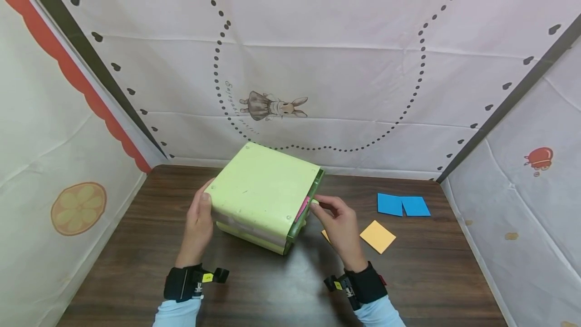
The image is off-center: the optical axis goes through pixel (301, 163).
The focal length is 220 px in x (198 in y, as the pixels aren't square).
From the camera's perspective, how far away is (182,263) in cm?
39.3

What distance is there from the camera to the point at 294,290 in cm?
53.4

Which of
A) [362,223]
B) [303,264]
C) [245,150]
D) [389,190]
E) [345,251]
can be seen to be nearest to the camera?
[345,251]

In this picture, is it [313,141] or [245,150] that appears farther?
[313,141]

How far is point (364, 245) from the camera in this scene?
2.014 ft

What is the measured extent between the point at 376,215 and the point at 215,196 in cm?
47.6

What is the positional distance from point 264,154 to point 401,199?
0.476m

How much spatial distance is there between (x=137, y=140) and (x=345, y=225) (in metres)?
0.636

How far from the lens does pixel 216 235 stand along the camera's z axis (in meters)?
0.620

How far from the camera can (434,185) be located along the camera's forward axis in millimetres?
771

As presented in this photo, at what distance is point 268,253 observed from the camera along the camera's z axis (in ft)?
1.929

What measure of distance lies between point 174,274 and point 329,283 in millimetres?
287

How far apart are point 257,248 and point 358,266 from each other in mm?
301

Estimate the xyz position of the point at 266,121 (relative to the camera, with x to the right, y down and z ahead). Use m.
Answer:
(-0.097, -0.130, 0.609)

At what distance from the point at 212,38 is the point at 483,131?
2.381 ft

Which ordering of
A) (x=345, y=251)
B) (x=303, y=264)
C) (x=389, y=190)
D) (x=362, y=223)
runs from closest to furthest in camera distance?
(x=345, y=251), (x=303, y=264), (x=362, y=223), (x=389, y=190)

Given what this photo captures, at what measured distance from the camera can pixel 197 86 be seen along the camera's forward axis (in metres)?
0.514

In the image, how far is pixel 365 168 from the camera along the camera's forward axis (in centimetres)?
74.2

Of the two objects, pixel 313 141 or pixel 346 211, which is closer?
pixel 346 211

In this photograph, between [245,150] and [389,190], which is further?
[389,190]

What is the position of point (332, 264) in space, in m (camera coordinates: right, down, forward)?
(0.080, 0.291, 0.578)

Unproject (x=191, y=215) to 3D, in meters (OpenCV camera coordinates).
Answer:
(-0.214, 0.112, 0.426)

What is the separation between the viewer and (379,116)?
0.603 meters
